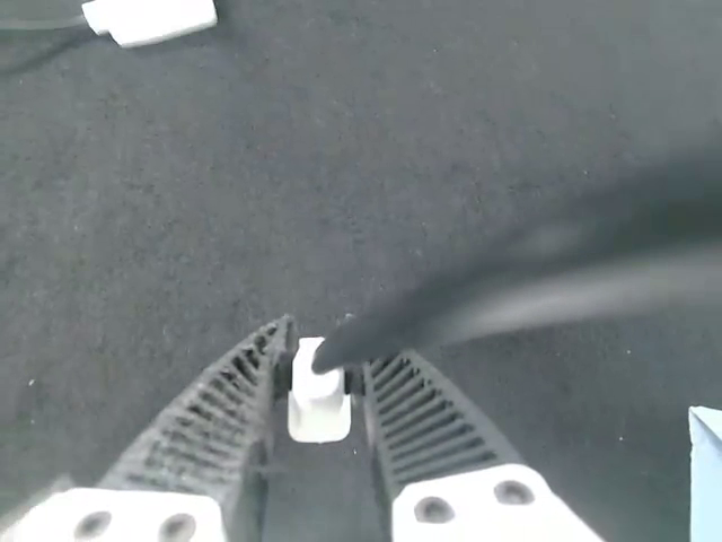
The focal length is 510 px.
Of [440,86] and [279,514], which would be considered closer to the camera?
[279,514]

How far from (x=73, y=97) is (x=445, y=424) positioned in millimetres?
227

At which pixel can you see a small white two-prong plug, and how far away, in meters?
[316, 410], 0.119 meters

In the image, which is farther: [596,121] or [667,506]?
[596,121]

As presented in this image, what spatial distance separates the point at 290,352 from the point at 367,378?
21 millimetres

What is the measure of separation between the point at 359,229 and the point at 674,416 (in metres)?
0.164

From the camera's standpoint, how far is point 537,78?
0.874 ft

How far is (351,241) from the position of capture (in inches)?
9.19

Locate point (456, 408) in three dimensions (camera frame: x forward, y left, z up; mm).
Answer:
(94, -19, -27)

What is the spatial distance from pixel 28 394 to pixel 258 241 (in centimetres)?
10.9

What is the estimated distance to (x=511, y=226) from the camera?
24.4 centimetres

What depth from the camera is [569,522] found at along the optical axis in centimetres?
7.2

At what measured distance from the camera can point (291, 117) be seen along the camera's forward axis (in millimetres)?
245

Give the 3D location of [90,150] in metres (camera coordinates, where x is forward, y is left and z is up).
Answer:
(0.229, 0.117, 0.050)

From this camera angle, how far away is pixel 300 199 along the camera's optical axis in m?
0.235

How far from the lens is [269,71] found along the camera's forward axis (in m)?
0.249

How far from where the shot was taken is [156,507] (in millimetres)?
72

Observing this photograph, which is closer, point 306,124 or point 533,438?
point 533,438
